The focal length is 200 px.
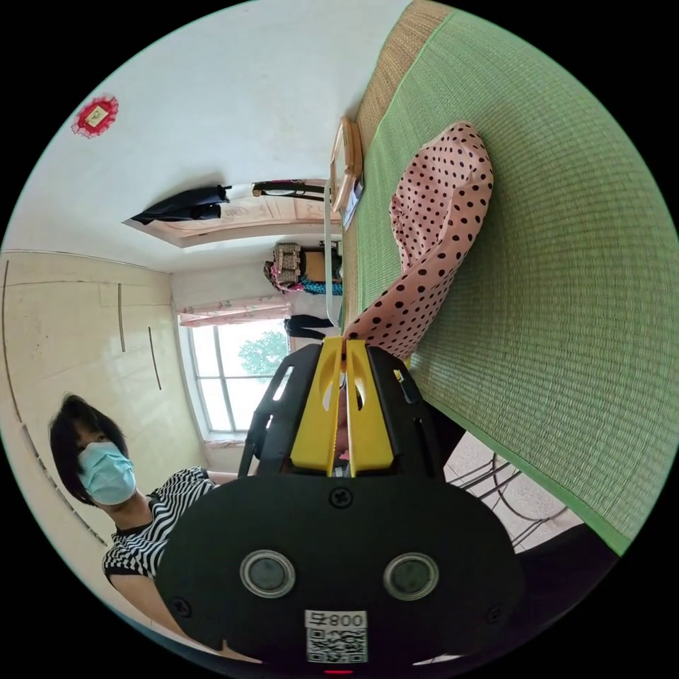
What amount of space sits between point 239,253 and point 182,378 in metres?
2.642

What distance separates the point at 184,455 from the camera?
108.93 inches

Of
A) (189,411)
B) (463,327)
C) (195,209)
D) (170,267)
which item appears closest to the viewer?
(463,327)

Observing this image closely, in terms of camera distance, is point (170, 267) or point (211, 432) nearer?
point (170, 267)

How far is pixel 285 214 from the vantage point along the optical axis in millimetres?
1725

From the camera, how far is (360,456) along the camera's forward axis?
0.205 ft

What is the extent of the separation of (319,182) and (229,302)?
2.699m

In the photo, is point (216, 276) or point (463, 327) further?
point (216, 276)

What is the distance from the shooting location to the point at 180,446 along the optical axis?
273.4cm

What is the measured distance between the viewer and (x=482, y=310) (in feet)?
0.658

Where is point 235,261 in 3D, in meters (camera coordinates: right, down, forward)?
(-1.737, -1.384, 2.823)

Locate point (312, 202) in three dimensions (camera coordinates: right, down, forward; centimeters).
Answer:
(-25.8, -128.0, 150.2)

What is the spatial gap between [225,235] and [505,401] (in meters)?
2.672

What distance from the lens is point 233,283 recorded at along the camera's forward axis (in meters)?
3.027

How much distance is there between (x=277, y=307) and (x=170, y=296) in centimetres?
213.5

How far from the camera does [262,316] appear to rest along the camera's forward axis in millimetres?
3195

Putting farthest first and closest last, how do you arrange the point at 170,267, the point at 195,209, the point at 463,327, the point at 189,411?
the point at 189,411, the point at 170,267, the point at 195,209, the point at 463,327

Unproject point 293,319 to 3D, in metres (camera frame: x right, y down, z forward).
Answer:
(-0.810, -0.448, 3.287)

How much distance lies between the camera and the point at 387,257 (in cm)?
50.6

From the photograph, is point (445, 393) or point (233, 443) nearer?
point (445, 393)

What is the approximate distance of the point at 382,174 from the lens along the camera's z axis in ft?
1.467

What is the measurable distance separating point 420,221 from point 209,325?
12.168ft

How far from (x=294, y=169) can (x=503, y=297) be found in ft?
4.479
